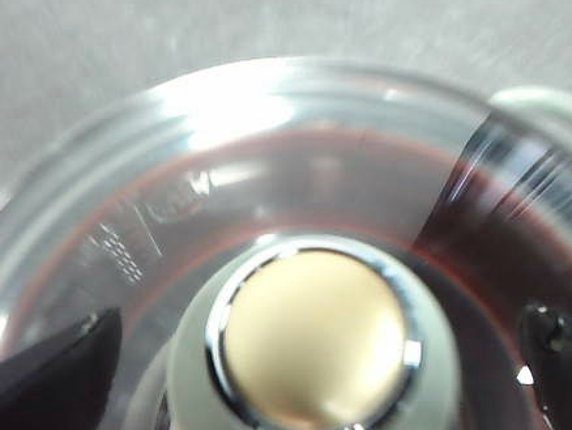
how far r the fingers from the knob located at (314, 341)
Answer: 0.6 centimetres
